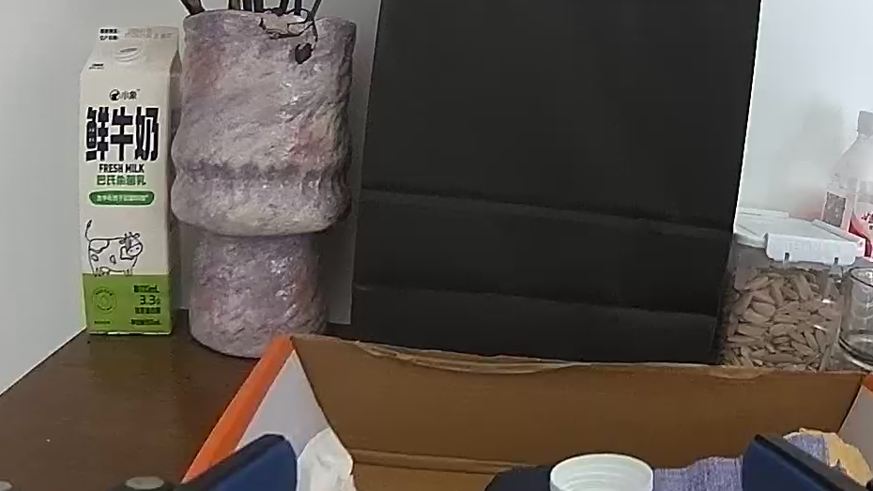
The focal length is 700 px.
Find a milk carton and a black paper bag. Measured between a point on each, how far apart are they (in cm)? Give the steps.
Milk carton: pixel (128, 85), depth ≈ 43.8 cm
Black paper bag: pixel (555, 128), depth ≈ 45.5 cm
Difference in the image plane ≈ 30.9 cm
Depth difference = 45.5 - 43.8 = 1.7 cm
Total distance = √(difference in the image plane² + depth difference²) = √(30.9² + 1.7²) = 30.9 cm
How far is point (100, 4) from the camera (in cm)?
50.5
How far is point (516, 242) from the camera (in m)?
0.47
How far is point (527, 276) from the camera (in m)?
0.47
